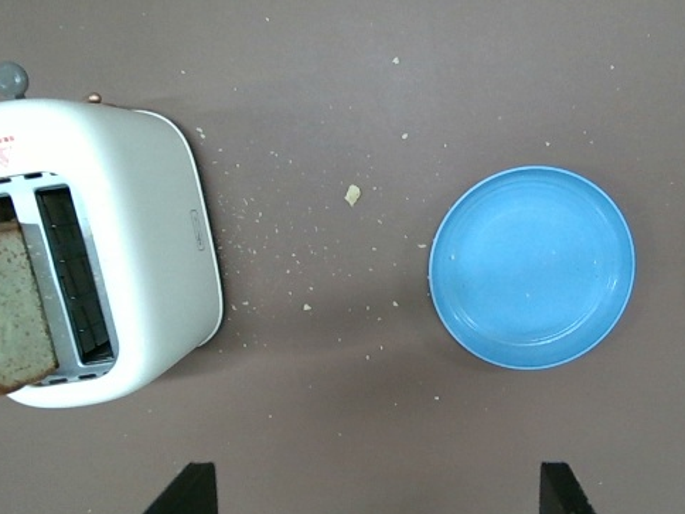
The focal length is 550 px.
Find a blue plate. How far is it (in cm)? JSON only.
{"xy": [531, 261], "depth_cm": 54.5}
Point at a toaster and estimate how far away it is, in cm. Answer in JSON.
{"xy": [96, 179], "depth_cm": 37.4}
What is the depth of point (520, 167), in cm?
53.3
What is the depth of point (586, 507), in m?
0.123
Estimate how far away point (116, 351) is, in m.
0.394
